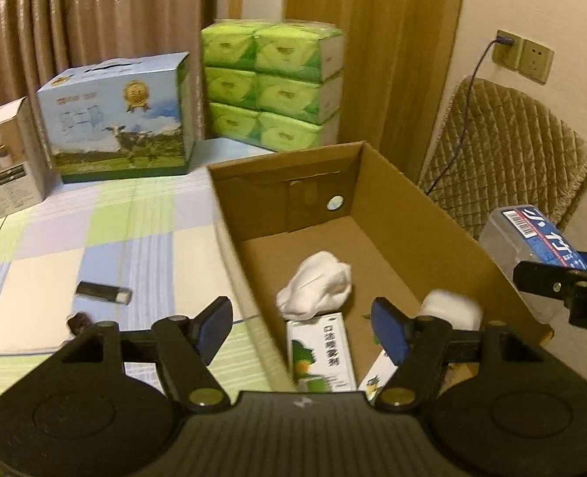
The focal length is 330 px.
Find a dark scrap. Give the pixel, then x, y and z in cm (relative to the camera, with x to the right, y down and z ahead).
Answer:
(79,321), at (-23.7, 9.4, 29.9)

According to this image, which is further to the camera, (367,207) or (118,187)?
(118,187)

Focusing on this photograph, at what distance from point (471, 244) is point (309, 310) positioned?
0.563ft

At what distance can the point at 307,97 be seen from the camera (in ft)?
1.717

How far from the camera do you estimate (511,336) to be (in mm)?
77

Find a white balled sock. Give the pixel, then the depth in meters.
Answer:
(318,285), 0.325 meters

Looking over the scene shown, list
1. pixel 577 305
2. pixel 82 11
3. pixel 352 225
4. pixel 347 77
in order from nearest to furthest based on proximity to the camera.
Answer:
pixel 577 305 < pixel 352 225 < pixel 347 77 < pixel 82 11

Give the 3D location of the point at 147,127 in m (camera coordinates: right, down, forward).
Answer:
(-0.246, -0.184, 0.490)

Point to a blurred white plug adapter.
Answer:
(450, 311)

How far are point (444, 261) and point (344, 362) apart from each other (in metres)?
0.155

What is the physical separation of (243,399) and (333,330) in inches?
10.05

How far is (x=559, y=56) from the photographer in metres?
0.442

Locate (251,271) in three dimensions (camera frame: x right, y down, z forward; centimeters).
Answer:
(-5.3, 4.1, 41.3)

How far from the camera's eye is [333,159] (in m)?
0.413

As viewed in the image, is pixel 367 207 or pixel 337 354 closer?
pixel 337 354

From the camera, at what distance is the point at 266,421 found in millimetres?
55

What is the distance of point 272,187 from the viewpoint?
40.6 cm

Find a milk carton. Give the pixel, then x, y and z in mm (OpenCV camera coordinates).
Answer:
(119,120), at (-296, -195, 471)

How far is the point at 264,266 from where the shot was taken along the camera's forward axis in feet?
1.377

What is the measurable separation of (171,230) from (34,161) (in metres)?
0.322

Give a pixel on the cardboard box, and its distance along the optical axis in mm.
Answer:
[422,225], 352 mm

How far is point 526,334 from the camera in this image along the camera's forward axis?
22.9 centimetres

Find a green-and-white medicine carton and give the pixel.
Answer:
(321, 353)
